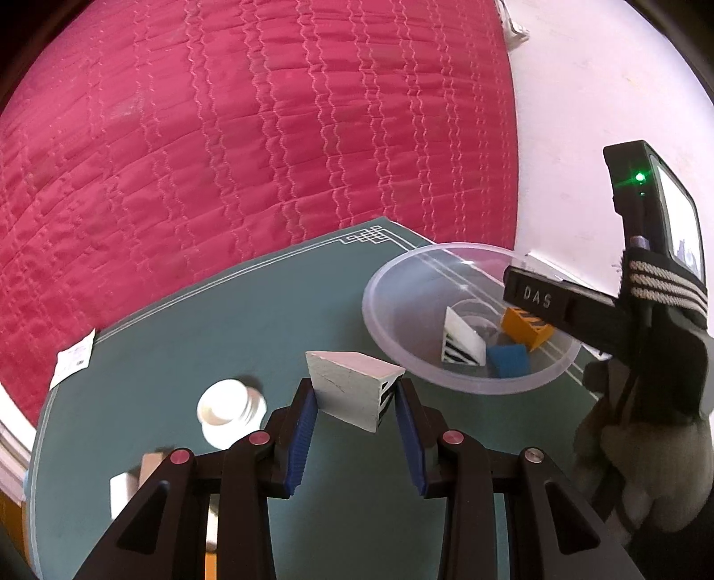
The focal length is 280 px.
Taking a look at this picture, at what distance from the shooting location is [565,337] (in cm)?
22.8

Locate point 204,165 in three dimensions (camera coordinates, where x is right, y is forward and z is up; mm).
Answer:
(-256, 355, 244)

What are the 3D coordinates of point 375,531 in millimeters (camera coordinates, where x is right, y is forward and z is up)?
(10, 134, -138)

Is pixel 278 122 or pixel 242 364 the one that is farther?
pixel 278 122

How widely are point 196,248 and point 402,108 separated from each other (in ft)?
1.577

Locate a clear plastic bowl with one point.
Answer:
[379, 308]

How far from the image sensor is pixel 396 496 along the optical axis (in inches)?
6.00

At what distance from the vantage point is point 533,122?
523 mm

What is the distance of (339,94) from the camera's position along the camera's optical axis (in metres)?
0.380

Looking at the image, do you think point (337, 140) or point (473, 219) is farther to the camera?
point (473, 219)

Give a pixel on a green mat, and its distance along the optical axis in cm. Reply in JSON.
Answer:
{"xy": [179, 339], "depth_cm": 31.3}

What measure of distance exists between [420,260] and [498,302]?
4.25 inches

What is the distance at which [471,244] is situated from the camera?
32.9 centimetres

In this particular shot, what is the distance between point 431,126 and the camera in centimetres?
47.9

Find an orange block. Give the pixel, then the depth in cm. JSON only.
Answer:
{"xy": [527, 328], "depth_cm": 21.6}

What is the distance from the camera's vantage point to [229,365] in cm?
26.9

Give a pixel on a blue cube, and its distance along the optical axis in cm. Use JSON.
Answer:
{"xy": [509, 360], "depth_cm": 20.9}

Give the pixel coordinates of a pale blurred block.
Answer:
[134,482]

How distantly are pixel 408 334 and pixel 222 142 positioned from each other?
1.359ft

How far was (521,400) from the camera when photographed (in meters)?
0.191

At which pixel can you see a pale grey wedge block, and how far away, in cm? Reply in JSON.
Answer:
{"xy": [350, 386], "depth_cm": 10.1}

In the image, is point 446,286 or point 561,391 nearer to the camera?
point 561,391

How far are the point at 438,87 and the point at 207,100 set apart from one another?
0.464 m
